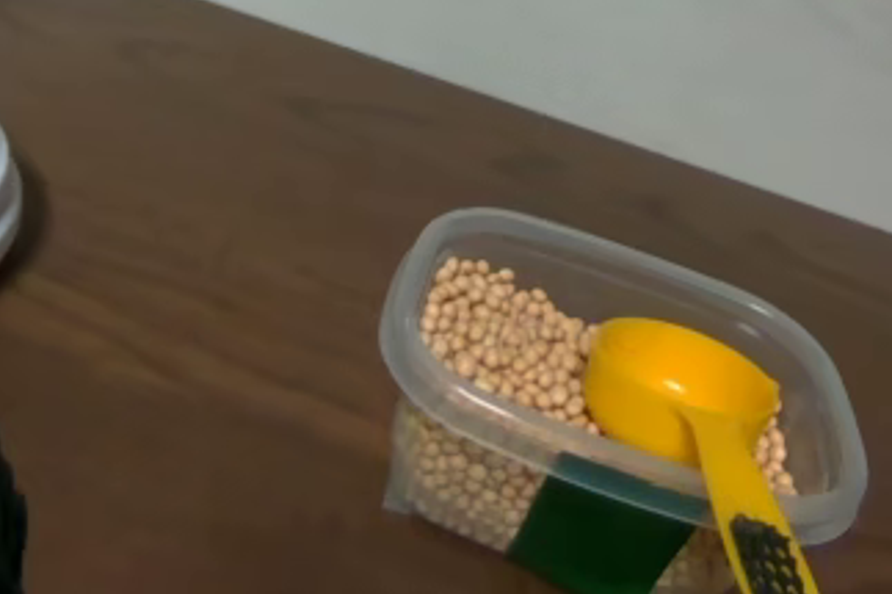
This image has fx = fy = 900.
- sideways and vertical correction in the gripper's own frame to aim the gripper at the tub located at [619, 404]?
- right: 0.053 meters, down: 0.110 meters
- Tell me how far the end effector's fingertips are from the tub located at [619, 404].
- 0.203 meters
